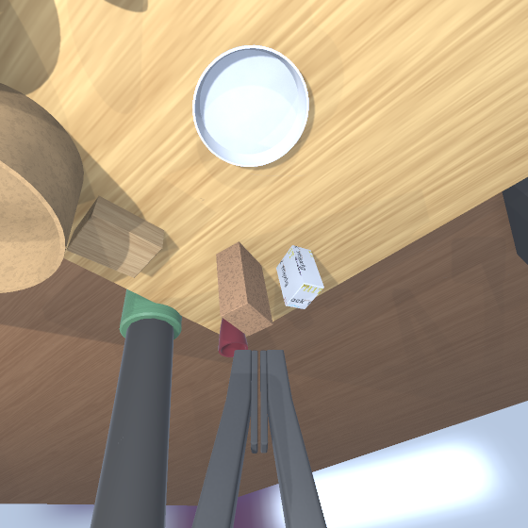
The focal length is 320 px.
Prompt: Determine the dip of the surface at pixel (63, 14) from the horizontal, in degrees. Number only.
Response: 0

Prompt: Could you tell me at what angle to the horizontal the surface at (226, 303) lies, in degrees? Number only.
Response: 90

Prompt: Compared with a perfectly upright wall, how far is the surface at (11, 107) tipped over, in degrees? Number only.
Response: 5

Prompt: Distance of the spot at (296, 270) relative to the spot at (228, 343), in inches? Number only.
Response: 6.3

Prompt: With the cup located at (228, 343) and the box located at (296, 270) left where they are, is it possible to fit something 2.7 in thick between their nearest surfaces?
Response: yes

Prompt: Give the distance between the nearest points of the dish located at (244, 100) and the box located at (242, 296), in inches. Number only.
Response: 4.5

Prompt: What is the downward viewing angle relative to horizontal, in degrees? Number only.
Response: 43

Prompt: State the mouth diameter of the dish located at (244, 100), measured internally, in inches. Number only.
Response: 3.9

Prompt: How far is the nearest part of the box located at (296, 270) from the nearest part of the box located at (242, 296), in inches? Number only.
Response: 0.9

